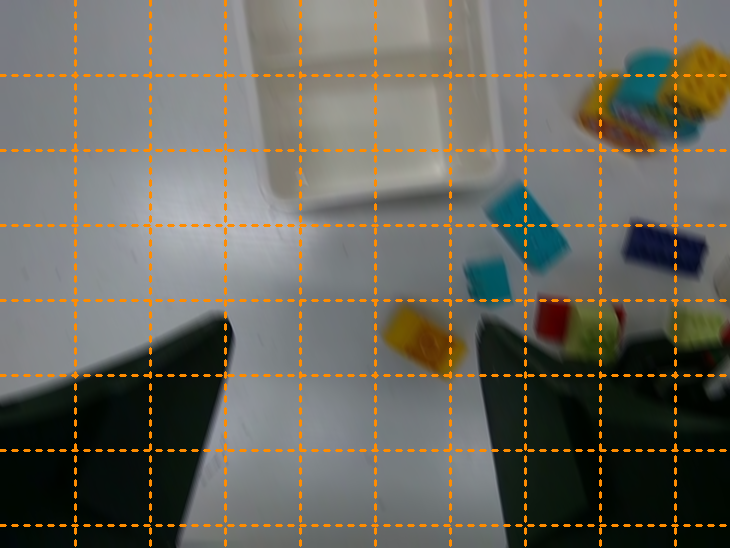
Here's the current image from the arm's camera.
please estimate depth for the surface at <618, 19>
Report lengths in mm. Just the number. 355
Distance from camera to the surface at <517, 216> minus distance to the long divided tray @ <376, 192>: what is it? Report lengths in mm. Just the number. 80
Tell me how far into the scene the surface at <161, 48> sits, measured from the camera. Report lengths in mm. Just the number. 328
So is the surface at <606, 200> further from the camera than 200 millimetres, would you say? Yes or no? Yes
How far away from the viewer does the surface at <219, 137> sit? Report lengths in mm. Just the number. 336
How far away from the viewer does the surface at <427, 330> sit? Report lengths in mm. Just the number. 340
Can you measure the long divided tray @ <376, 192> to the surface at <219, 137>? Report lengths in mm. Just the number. 150
